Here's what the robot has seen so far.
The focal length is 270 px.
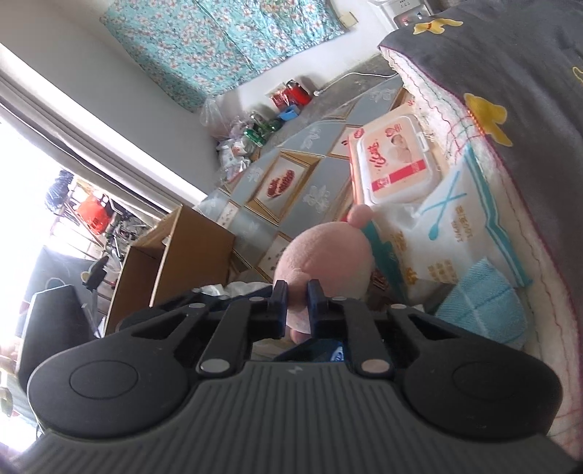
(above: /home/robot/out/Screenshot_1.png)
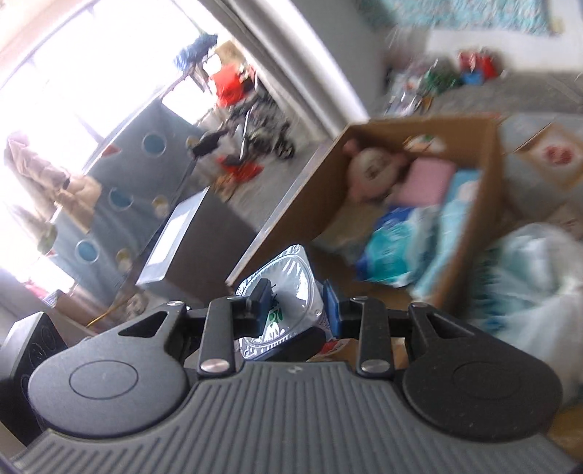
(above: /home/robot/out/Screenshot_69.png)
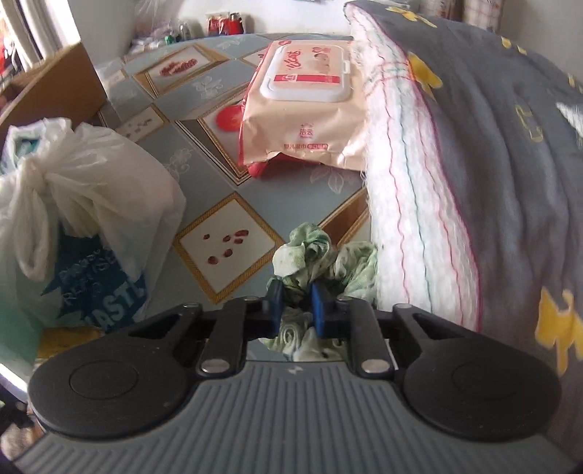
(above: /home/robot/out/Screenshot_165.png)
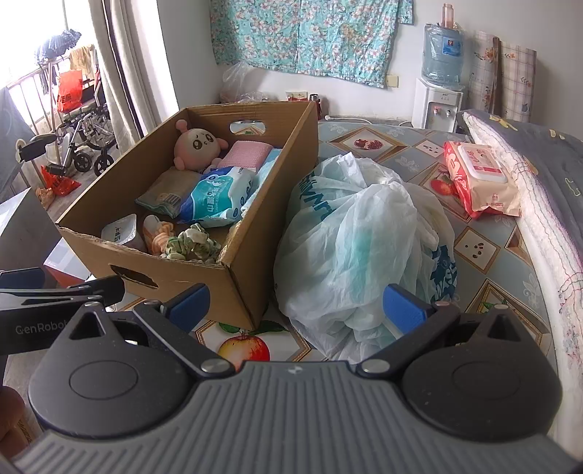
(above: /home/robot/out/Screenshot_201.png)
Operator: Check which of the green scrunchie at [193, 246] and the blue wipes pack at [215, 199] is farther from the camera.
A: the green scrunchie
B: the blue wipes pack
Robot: B
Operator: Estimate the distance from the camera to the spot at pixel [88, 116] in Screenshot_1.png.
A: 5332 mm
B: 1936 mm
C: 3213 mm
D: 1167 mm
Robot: D
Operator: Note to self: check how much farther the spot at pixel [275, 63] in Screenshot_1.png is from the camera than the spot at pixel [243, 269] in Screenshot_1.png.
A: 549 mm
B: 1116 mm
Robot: B
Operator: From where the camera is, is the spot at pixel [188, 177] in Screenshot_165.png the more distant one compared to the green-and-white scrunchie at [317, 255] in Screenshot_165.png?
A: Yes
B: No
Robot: A
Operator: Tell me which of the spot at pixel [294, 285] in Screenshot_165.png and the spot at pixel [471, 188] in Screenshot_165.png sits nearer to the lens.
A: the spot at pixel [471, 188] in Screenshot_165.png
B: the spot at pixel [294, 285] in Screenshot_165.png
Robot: B
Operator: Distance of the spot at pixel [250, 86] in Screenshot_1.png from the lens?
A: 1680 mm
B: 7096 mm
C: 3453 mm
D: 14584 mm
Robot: A
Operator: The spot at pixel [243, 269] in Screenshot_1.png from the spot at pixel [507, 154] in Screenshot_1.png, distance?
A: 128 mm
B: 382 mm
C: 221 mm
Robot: B
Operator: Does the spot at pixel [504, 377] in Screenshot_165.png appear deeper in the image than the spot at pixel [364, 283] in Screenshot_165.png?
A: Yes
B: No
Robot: B
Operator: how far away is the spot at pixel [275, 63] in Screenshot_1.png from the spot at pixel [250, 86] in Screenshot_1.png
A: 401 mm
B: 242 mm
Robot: B
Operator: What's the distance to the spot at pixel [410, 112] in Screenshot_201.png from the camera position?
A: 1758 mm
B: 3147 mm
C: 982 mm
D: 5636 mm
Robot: A
